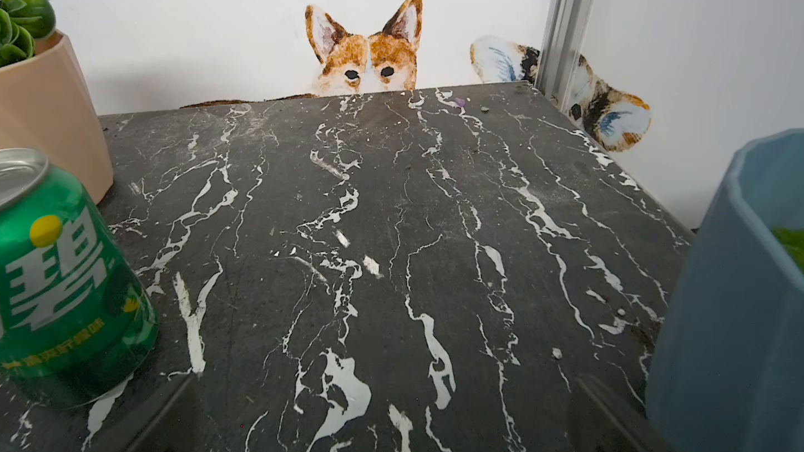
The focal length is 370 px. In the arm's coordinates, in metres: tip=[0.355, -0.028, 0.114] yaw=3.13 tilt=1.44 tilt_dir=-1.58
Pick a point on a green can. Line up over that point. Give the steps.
Green can: pixel (2, 253)
Where the gripper would land: below the image
Error right in the image: about -0.145 m
Error up in the image: about 0.050 m
Image right, in the arm's axes = (cos(yaw), sin(yaw)) = (cos(3.13), sin(3.13)) = (-1.000, 0.012)
Image up, in the arm's axes = (-sin(yaw), cos(yaw)) = (-0.012, -1.000)
Move = error right * image right + error up * image up = -0.145 * (-1.000, 0.012) + 0.050 * (-0.012, -1.000) = (0.144, -0.052) m
New position = tip + move = (0.355, -0.028) + (0.144, -0.052) = (0.499, -0.080) m
Distance to move = sqrt(0.144^2 + (-0.052)^2) = 0.153 m
Lined up before the move (within 0.02 m)? 0.153 >= 0.02, so no
